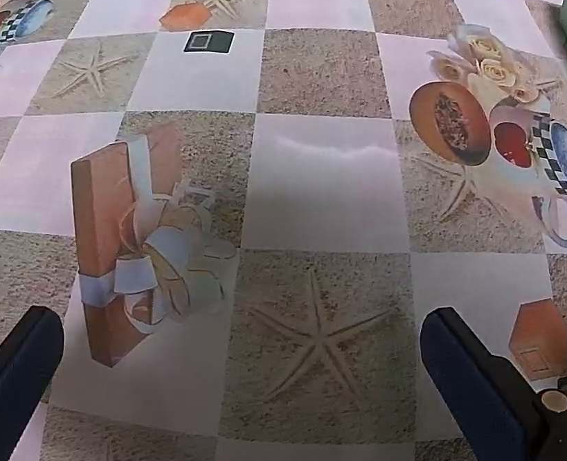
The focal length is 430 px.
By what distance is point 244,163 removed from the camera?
0.563ft

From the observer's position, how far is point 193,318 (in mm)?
142

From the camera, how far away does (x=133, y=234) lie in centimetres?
15.7

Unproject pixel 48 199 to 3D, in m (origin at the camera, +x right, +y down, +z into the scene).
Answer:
(-0.101, -0.012, 0.164)

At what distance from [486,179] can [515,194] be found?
15mm

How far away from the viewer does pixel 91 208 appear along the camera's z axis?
0.162 metres

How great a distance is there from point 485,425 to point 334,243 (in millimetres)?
90

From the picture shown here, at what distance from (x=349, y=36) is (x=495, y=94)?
0.275ft

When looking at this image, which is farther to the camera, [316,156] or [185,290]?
[316,156]

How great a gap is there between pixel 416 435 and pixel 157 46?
21.9 cm

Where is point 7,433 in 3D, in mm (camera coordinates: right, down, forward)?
(-56, 45, 69)

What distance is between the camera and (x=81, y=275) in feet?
0.487

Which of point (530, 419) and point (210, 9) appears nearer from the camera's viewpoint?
point (530, 419)

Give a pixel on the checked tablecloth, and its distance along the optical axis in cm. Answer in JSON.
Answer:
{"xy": [311, 74], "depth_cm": 19.6}

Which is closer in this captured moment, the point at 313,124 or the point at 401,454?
the point at 401,454

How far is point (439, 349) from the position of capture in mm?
105

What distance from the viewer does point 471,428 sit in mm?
84

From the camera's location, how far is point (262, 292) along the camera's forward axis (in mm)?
147
